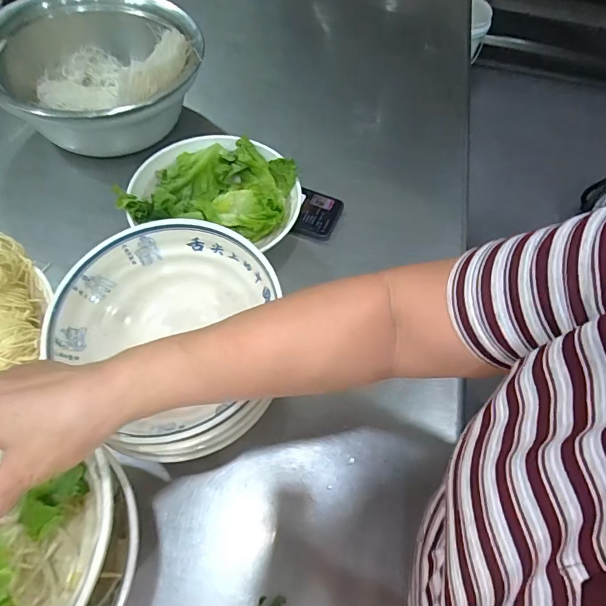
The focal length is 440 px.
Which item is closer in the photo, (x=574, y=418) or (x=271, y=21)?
(x=574, y=418)

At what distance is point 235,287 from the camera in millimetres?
464

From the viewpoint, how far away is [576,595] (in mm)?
187

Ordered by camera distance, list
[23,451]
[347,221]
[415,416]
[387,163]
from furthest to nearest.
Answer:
[387,163] → [347,221] → [415,416] → [23,451]

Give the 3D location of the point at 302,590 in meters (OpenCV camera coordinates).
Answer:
(0.000, 0.278, 0.442)

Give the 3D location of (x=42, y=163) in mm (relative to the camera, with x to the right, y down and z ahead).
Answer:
(-413, -222, 683)

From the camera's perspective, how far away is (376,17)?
4.305 feet

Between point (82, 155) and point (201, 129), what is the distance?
0.203m

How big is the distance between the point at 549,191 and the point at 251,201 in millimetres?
1799

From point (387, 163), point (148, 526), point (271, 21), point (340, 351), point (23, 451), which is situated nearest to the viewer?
point (23, 451)

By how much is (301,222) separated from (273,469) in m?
0.338

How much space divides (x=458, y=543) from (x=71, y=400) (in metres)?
0.227

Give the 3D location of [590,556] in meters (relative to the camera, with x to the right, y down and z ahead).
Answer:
(0.118, 0.104, 0.188)

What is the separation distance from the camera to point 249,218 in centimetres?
57.4

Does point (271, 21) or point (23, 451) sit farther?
point (271, 21)

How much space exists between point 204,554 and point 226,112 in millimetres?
705

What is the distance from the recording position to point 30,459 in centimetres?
25.2

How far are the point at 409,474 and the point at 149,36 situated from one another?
79.3 centimetres

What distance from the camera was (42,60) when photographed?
70.9 centimetres

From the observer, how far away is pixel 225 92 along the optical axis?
0.799 m

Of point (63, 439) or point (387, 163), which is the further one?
point (387, 163)

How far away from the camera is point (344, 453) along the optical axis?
1.656ft

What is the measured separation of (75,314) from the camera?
17.07 inches
